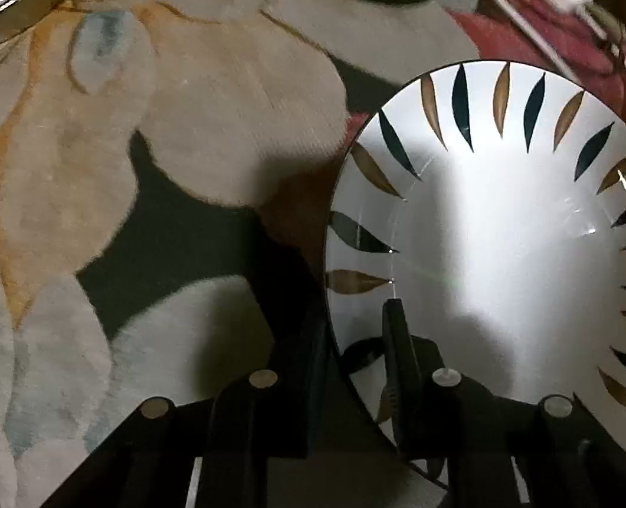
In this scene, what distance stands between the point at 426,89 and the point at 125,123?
145 mm

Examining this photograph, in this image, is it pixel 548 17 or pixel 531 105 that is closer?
pixel 531 105

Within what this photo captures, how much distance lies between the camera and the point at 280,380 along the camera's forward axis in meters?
0.084

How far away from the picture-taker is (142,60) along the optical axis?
0.165m

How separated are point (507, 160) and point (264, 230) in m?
0.120

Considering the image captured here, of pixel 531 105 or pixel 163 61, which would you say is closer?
pixel 531 105

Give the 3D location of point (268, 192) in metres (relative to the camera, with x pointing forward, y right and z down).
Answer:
(0.161, -0.020, -0.027)

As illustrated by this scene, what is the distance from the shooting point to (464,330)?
140mm

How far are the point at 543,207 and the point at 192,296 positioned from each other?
0.556 ft

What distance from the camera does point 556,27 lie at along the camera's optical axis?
228 millimetres

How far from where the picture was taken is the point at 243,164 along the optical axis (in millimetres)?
162

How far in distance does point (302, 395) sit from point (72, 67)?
8.36 inches

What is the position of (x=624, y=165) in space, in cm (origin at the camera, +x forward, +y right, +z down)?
(13.8, 16.7, -4.4)

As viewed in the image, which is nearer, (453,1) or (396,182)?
(396,182)

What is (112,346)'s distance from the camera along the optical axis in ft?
0.451

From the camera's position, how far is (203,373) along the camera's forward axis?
5.57 inches

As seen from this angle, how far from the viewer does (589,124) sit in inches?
5.58

